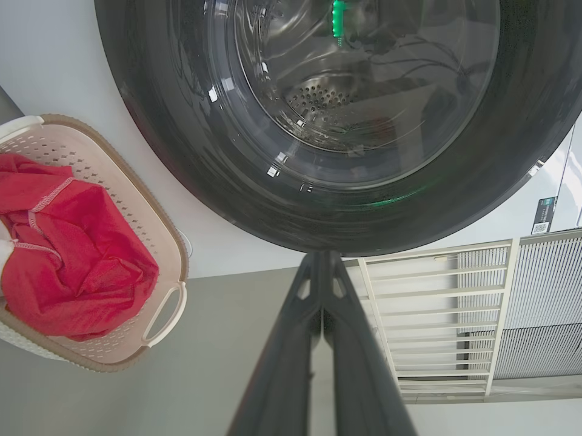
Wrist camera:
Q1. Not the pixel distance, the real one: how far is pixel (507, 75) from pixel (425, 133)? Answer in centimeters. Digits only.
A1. 9.9

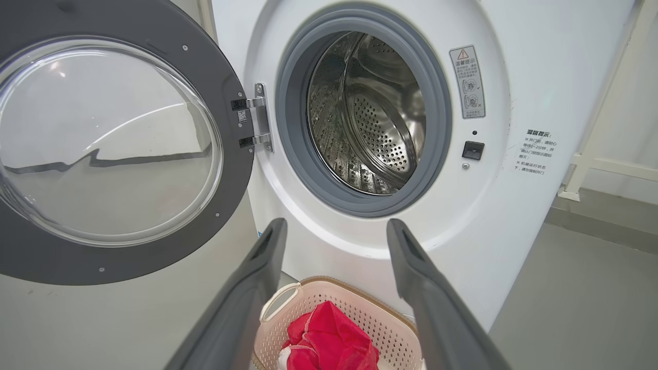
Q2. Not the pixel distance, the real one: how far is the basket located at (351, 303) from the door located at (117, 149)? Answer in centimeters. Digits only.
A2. 48.8

